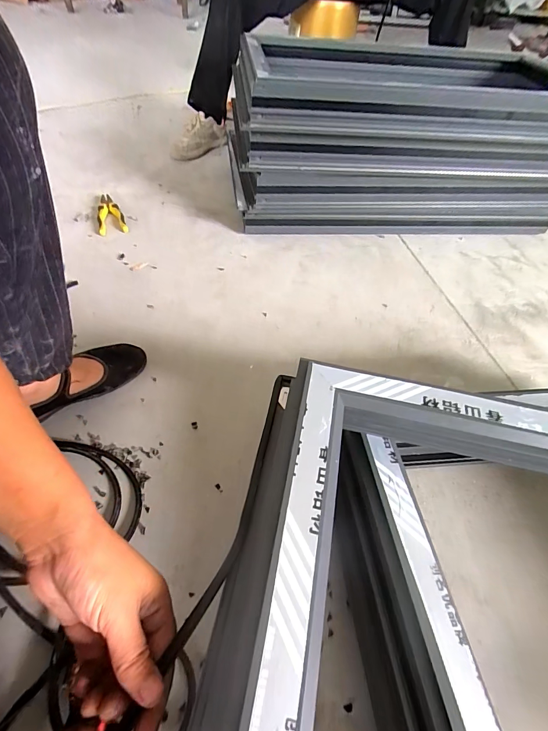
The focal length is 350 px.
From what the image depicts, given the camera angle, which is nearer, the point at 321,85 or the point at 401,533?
the point at 401,533

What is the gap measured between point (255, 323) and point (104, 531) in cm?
55.3

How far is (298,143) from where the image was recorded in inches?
31.24

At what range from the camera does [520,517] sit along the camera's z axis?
0.498 meters

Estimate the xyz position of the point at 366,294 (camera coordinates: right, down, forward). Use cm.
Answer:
(20.7, -15.7, 80.6)

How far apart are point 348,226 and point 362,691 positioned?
3.078 ft

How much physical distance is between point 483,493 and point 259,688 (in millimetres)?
464

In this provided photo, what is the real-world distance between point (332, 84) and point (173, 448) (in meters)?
0.748

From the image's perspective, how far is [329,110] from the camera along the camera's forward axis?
752 millimetres

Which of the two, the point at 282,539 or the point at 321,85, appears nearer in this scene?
the point at 282,539

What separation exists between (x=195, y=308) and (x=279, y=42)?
2.598 ft

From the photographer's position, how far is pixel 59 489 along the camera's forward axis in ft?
0.765

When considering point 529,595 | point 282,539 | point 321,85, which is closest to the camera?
point 282,539

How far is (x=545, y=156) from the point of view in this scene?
879mm

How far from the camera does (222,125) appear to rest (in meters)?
1.248

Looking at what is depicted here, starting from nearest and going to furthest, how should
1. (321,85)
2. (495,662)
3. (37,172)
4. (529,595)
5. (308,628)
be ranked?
(308,628) → (37,172) → (495,662) → (529,595) → (321,85)

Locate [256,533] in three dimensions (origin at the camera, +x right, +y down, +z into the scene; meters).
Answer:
(-0.014, 0.134, 0.266)

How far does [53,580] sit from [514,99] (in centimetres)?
108.3

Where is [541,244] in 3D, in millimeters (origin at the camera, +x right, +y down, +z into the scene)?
(737, -328, 1012)

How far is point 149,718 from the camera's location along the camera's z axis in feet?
0.665

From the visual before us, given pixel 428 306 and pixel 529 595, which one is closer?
pixel 529 595

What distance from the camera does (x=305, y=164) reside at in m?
0.823

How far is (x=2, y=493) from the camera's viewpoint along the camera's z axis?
8.99 inches
